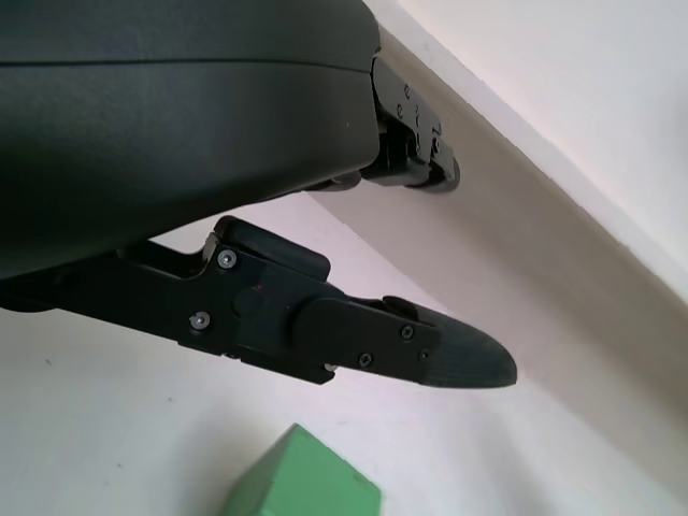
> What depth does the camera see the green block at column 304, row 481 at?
Roughly 14 cm from the viewpoint.
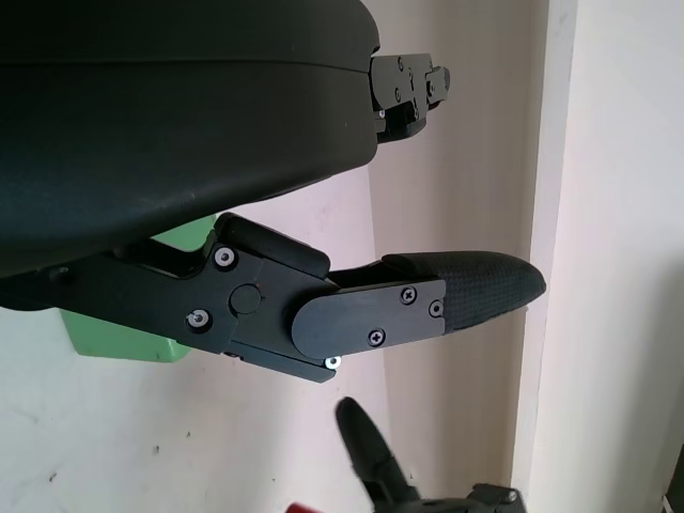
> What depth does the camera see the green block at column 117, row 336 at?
Roughly 15 cm from the viewpoint.
